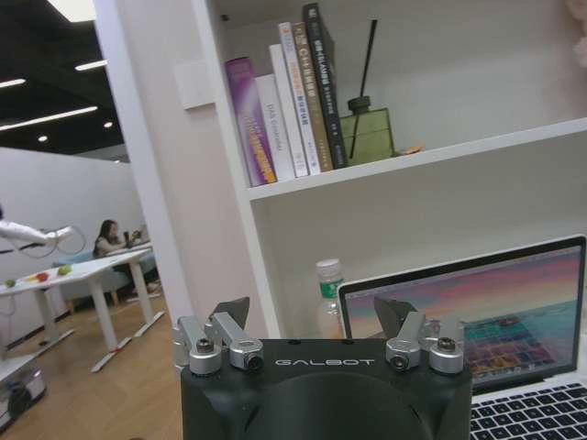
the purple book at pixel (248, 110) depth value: 22.6 inches.
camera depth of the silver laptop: 17.5 inches.
